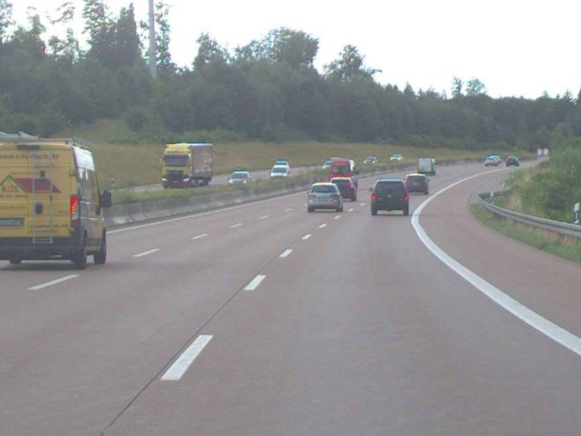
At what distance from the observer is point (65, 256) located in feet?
145

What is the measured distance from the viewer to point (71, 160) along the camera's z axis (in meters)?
43.1

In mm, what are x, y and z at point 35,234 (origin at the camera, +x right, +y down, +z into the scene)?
(-4805, 313, 43086)

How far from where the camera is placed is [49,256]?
1732 inches

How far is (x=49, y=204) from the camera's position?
43026mm

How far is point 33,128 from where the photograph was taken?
142ft

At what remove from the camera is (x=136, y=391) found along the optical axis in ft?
59.0

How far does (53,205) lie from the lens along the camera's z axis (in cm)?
4306

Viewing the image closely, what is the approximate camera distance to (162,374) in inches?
771

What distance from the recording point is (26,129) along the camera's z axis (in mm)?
43172
